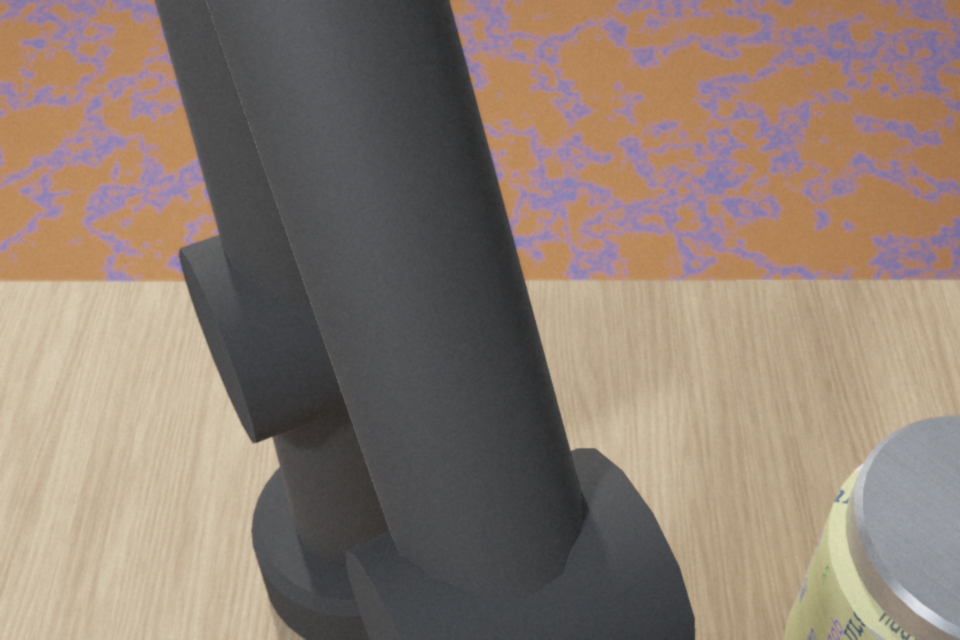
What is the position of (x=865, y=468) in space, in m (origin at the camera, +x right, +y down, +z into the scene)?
(0.112, 0.043, 0.341)

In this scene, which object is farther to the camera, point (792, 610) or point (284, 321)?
point (792, 610)

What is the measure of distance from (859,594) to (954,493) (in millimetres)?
40

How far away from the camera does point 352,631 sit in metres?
0.392

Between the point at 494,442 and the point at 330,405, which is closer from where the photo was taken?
the point at 494,442

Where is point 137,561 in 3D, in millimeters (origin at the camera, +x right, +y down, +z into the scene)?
(-127, 90, 434)

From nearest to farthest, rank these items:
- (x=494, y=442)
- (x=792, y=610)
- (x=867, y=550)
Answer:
(x=494, y=442) → (x=867, y=550) → (x=792, y=610)

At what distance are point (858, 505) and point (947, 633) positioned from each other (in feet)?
0.137

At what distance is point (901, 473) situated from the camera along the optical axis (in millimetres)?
338

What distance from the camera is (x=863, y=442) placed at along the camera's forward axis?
0.464 meters

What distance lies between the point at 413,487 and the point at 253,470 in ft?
0.772

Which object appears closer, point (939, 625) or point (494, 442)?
point (494, 442)

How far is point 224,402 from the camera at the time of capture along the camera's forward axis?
482mm

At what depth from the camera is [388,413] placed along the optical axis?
231mm

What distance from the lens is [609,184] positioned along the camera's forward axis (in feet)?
6.123

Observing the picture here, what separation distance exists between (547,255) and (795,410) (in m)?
1.296

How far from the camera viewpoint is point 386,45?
20.4 cm

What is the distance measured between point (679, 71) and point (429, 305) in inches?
75.62

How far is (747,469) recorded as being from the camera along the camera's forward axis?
457 mm

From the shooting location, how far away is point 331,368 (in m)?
0.302

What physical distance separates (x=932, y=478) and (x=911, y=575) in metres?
0.034

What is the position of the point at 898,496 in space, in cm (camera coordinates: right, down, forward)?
(11.9, 5.0, 33.3)

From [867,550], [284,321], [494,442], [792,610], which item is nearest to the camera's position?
[494,442]
